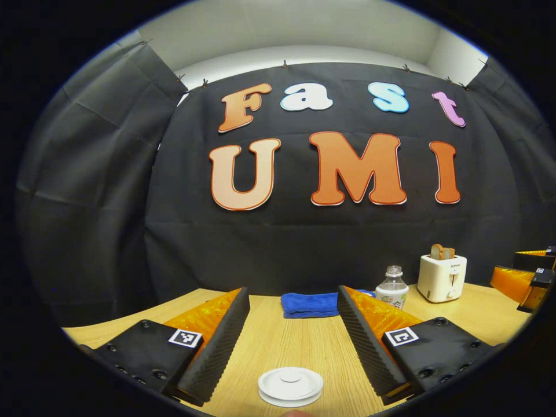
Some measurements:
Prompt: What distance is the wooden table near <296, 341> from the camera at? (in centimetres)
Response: 33.0 centimetres

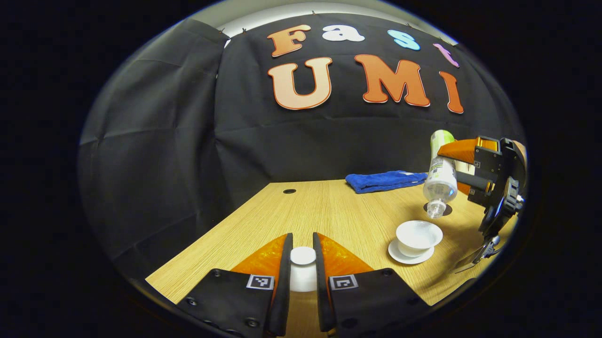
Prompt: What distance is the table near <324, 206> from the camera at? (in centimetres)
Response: 45.9 centimetres

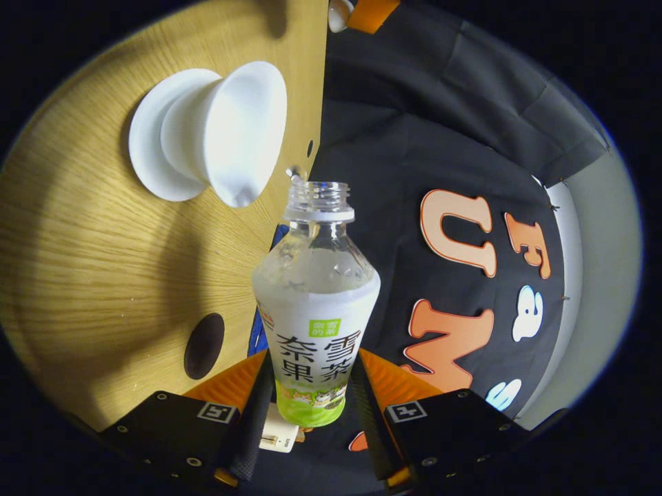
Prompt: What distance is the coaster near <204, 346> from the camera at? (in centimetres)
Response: 19.0 centimetres

